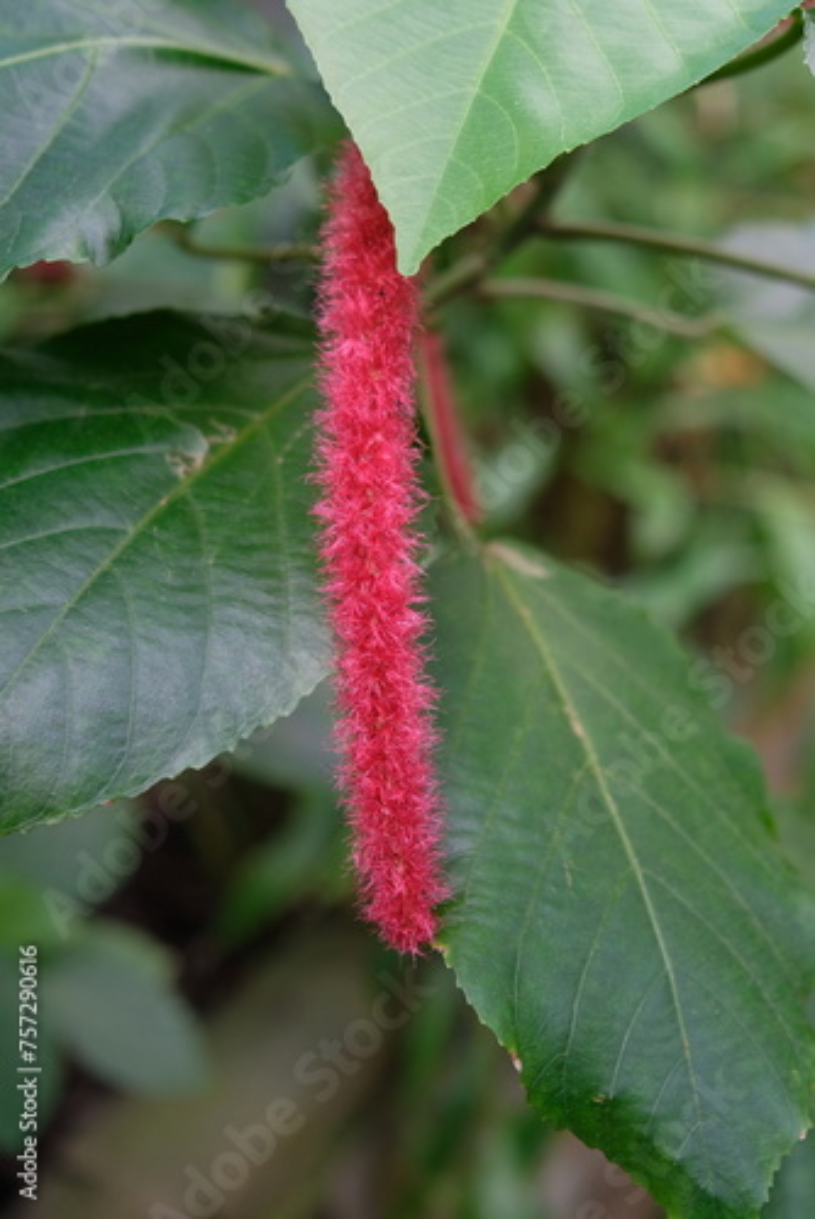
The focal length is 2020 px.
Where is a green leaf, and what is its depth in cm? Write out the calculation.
Position in the image: (125, 1012)
Opposite edges: (71, 947), (186, 1088)
Span in the image = √((186 - 71)² + (1088 - 947)²) = 182 px
Physical span ≈ 6.9 cm
Depth = focal length · physical span / span in the image = 2020 · 6.9 / 182 = 76.6 cm
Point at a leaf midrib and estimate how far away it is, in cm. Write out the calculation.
Position in the image: (608, 803)
Opposite edges: (496, 559), (701, 1120)
Span in the image = √((701 - 496)² + (1120 - 559)²) = 597 px
Physical span ≈ 14.7 cm
Depth = focal length · physical span / span in the image = 2020 · 14.7 / 597 = 49.7 cm
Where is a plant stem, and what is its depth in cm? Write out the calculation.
Position in the image: (601, 303)
Opposite edges: (484, 284), (713, 327)
Span in the image = √((713 - 484)² + (327 - 284)²) = 233 px
Physical span ≈ 7.0 cm
Depth = focal length · physical span / span in the image = 2020 · 7.0 / 233 = 60.7 cm
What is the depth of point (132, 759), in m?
0.42
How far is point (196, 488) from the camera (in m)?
0.45
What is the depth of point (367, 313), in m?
0.41
